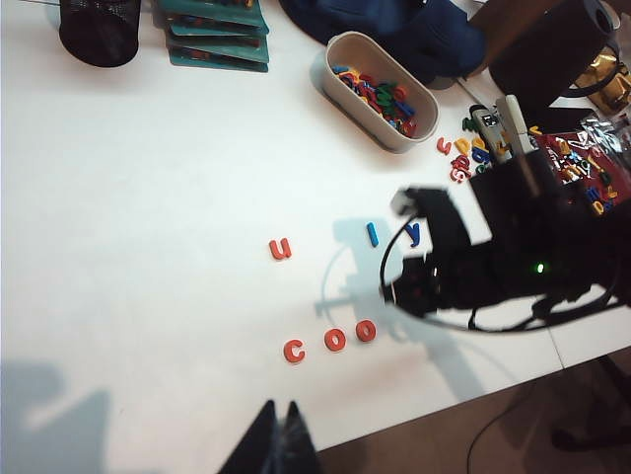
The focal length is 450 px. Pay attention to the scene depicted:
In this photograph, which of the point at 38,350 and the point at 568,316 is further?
the point at 38,350

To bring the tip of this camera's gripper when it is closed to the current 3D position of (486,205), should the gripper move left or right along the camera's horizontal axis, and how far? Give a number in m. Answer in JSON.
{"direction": "right", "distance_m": 0.135}

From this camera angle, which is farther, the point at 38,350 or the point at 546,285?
the point at 38,350

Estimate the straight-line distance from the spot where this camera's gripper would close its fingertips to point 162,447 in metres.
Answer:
0.368

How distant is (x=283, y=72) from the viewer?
63.2 centimetres

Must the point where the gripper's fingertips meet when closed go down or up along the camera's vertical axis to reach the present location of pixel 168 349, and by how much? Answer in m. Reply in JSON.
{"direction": "down", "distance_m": 0.070}

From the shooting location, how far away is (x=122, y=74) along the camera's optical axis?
0.528 m

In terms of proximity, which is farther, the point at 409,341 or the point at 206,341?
the point at 409,341

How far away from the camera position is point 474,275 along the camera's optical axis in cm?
38.0

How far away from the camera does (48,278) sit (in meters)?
0.417

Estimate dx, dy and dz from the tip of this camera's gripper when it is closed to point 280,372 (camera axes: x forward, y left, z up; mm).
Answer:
(376, 36, -103)

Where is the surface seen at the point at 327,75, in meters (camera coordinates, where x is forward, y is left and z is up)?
(0.613, -0.005, 0.222)

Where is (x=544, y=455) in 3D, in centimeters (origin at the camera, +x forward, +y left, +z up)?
(143.0, -70.3, -69.2)

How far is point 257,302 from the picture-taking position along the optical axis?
0.490 m

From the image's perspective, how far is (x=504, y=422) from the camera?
1.419 metres

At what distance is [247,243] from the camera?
0.512m

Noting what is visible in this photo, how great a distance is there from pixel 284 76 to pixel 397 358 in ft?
1.340

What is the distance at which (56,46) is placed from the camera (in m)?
0.507

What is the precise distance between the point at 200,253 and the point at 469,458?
3.891 ft

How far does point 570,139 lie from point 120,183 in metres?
0.779

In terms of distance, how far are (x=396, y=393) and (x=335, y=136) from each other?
34.6cm

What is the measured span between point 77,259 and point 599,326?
72.7 centimetres

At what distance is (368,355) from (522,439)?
117.8cm

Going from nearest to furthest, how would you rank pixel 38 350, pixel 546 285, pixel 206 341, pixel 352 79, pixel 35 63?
pixel 546 285
pixel 38 350
pixel 206 341
pixel 35 63
pixel 352 79

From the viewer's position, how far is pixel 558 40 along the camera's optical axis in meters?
0.754

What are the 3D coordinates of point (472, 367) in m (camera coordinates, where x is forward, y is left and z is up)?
(0.573, -0.190, -0.165)

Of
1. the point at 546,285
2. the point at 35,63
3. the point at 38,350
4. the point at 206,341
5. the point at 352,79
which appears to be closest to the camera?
the point at 546,285
